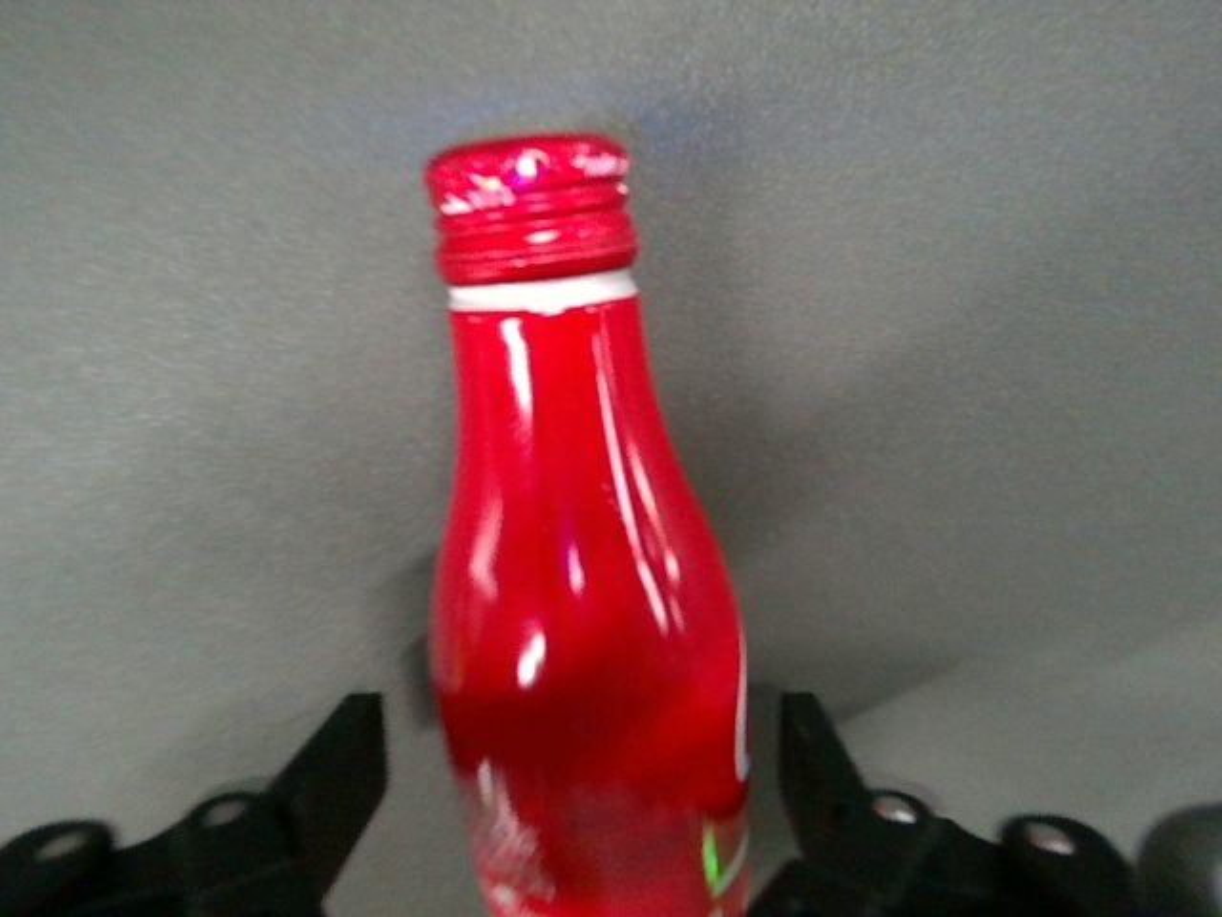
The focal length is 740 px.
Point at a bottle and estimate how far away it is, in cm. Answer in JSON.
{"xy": [587, 660], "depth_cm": 11.1}
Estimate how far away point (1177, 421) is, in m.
0.140
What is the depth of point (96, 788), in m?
0.156
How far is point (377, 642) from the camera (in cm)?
14.9
